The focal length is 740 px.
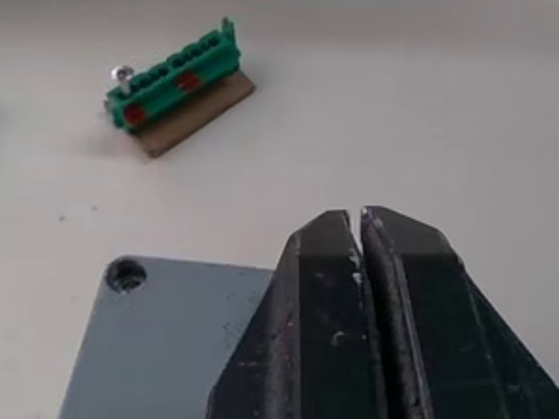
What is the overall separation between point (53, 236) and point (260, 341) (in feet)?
0.52

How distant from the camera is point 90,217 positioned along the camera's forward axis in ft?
0.71

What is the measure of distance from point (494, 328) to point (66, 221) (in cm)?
16.8

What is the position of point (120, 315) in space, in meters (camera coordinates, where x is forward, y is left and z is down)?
(0.136, 0.029, 0.019)

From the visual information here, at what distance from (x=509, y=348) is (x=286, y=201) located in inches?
5.86

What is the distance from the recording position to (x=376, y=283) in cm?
7.8

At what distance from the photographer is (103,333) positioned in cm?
13.4

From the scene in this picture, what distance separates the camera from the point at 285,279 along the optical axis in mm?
74

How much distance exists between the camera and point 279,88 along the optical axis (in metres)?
0.24

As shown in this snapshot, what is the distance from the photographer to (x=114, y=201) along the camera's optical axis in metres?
0.22

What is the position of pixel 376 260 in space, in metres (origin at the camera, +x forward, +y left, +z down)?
(0.080, -0.011, 0.005)

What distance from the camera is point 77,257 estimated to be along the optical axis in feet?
0.69

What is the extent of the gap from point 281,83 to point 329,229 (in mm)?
168

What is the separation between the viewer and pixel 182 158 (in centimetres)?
22.9

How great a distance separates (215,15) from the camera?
262 millimetres

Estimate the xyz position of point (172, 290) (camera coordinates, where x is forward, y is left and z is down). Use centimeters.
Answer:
(13.9, 2.0, 1.5)

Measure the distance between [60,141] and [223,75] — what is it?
5.6 centimetres
